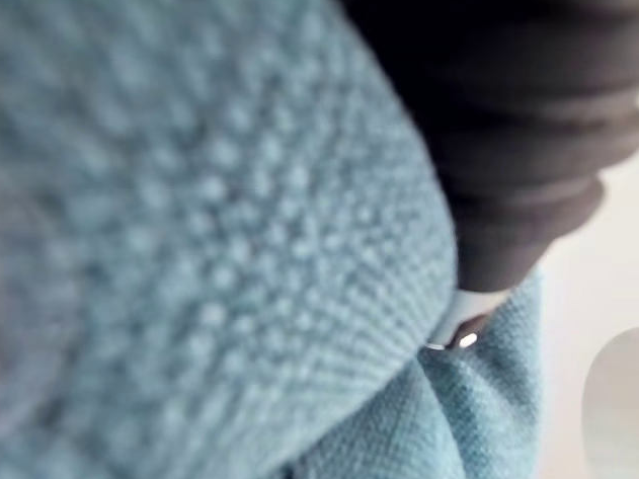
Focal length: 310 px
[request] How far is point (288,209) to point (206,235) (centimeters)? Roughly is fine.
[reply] The 3D distance between point (288,209) and point (206,235) comes to 1 cm.
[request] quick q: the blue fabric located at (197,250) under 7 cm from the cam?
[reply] Yes.
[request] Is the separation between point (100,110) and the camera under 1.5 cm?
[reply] No.
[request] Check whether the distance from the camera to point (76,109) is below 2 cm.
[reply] No.
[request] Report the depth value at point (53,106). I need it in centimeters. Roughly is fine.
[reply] The z-distance from the camera to point (53,106) is 3 cm.
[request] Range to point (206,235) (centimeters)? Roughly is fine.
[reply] By my estimate, point (206,235) is 4 cm from the camera.
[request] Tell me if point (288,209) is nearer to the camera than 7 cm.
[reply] Yes.
